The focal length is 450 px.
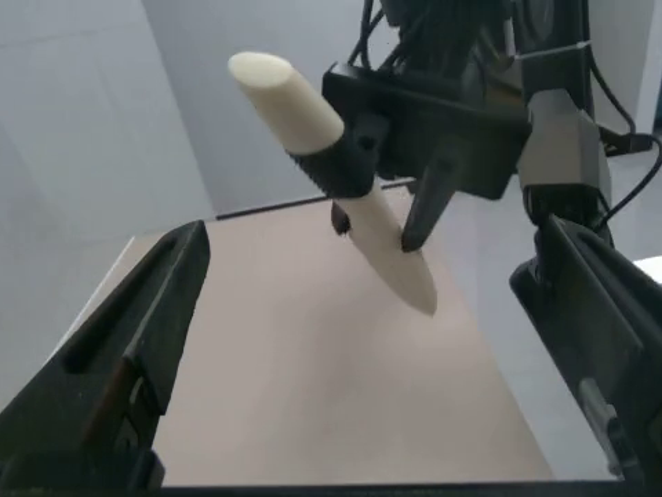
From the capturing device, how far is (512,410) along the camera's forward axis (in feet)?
1.44

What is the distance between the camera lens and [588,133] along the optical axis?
43.9cm

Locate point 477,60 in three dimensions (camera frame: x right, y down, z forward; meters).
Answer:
(0.093, -0.120, 0.282)

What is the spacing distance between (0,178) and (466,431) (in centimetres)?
69.3

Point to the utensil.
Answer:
(316, 118)

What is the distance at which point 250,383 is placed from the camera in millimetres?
537

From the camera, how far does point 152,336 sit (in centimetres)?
9.1

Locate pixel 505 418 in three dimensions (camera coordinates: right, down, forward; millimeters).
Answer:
(172, 168, 432)

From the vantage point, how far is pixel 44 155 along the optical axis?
0.74 meters

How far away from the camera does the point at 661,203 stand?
90.11 inches

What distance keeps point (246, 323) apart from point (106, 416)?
582 millimetres

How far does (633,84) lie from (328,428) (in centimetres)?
315.9

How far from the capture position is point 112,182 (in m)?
0.95

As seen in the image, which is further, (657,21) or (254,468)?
(657,21)

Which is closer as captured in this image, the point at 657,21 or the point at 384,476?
the point at 384,476

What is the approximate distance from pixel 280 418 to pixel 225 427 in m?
0.06

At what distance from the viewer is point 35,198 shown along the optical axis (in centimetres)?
70.4

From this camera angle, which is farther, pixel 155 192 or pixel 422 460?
pixel 155 192
